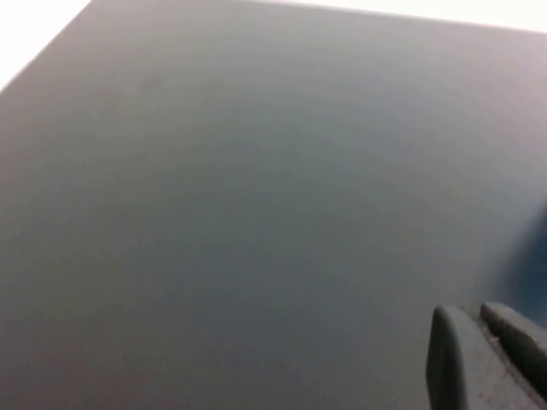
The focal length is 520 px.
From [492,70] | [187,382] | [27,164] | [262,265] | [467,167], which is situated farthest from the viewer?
[492,70]

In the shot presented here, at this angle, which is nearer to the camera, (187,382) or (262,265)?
(187,382)

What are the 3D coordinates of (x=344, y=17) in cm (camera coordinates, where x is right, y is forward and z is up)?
(7.4, 55.9, 20.6)

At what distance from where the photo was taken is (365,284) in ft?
0.69

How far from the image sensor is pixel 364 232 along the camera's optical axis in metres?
0.24

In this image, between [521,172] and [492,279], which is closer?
[492,279]

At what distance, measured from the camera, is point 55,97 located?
32.1cm

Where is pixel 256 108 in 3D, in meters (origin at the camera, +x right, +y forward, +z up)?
(-0.012, 0.344, 0.067)

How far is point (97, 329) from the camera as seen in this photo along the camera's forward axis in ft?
0.58

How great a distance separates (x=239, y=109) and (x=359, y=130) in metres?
0.08

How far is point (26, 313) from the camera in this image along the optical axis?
0.590 ft

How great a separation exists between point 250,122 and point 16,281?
175mm

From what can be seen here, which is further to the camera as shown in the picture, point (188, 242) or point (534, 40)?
point (534, 40)

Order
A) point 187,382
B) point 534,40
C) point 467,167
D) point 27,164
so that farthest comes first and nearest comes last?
1. point 534,40
2. point 467,167
3. point 27,164
4. point 187,382

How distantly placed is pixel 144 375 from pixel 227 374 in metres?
0.03

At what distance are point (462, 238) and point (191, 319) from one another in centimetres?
13.4

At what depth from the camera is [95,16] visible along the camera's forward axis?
0.46m

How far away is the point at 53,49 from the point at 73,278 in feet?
0.83

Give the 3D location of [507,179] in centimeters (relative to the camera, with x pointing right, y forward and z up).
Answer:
(13.2, 29.9, 1.7)

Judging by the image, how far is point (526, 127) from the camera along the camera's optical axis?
1.208ft

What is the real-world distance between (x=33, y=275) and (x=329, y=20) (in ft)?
1.45

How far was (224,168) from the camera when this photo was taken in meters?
0.27

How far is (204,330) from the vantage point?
18.1cm
